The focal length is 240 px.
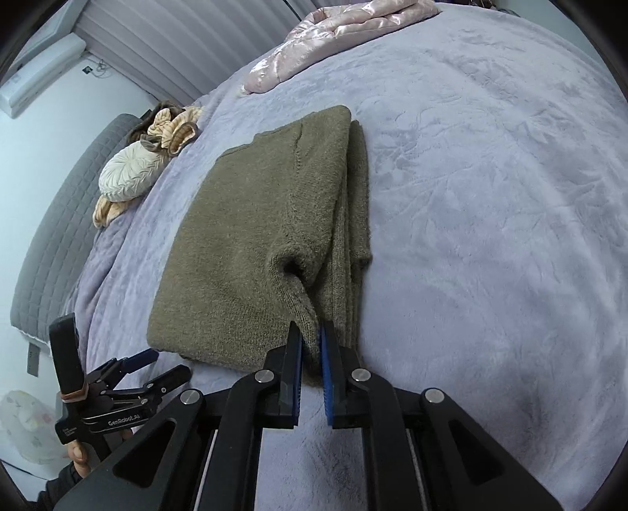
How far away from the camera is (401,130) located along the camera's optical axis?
183 millimetres

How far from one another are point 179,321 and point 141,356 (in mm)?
135

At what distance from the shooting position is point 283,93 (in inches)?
14.78

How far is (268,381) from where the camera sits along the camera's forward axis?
76 mm

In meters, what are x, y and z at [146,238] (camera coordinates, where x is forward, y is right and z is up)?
(0.462, -0.369, 0.070)

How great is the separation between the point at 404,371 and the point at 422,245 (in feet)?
0.245

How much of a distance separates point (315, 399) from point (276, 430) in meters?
0.038

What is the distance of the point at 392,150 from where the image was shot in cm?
17.9

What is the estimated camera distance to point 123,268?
1.799 ft

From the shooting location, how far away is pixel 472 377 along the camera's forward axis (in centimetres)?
8.7

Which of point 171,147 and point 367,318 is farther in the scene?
point 171,147

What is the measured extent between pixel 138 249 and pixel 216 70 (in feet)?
5.411

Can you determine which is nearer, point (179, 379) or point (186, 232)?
point (179, 379)

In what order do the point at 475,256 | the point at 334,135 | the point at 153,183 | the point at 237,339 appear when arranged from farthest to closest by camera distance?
the point at 153,183 > the point at 334,135 > the point at 237,339 > the point at 475,256

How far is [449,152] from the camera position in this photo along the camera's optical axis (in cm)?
14.9

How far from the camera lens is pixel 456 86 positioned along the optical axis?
6.54 inches

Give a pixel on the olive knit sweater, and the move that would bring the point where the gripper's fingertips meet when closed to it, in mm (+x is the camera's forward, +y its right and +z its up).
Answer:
(251, 252), offset (42, -41, 48)

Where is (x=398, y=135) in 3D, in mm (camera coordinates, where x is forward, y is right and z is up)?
(182, 82, 119)

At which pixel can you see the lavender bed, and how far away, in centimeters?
[491, 197], 11.9 centimeters
